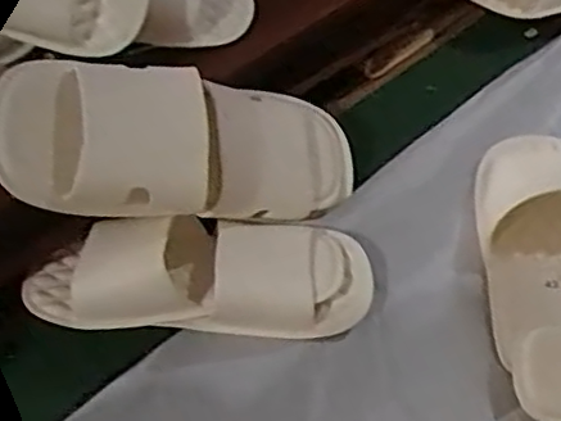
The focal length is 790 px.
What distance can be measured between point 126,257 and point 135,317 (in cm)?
4.6

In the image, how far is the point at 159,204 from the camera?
22.77 inches

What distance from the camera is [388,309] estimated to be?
1.974ft

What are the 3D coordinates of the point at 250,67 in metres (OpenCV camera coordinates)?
(-0.026, -0.124, 0.683)

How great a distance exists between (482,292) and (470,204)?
0.333 ft

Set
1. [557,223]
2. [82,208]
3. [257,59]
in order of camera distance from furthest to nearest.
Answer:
1. [257,59]
2. [557,223]
3. [82,208]

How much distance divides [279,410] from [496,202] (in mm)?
245

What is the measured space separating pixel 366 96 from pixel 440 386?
329mm

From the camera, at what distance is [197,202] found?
0.58 metres

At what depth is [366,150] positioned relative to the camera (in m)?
0.82

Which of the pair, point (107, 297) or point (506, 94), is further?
point (506, 94)

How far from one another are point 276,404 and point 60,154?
0.23 metres

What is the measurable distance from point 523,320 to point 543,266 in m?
0.06

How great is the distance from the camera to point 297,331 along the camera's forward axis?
599 mm

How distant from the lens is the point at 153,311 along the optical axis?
57.8 centimetres

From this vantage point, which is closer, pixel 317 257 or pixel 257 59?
pixel 317 257

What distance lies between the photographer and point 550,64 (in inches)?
29.56

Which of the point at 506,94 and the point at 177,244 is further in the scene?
the point at 506,94

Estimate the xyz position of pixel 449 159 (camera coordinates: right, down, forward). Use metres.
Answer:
(0.148, -0.044, 0.692)

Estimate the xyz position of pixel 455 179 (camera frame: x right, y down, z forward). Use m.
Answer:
(0.151, -0.027, 0.685)

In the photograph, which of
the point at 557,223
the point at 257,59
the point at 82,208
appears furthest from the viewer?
the point at 257,59

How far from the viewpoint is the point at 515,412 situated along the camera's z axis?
1.774ft

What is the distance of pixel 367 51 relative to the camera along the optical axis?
29.89 inches
